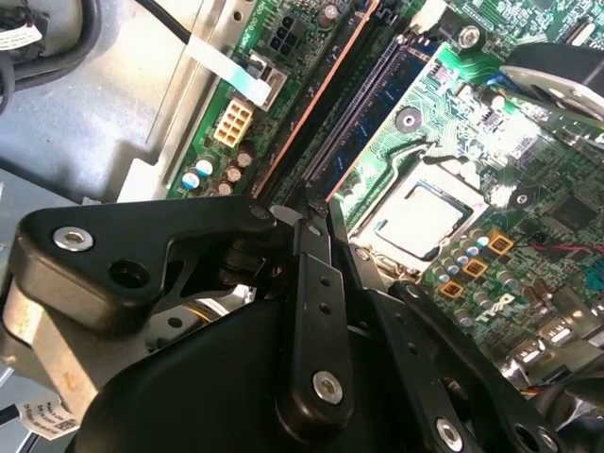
Camera-to-square silver processor seen at (427, 212) range? Answer: About 0.189 metres from the camera.
What's the actual width across the square silver processor seen at (427, 212)? Answer: The square silver processor seen at (427, 212): about 0.054 metres.
Guess how far the motherboard seen at (464, 176) is from the lens. Answer: 0.181 metres, roughly.
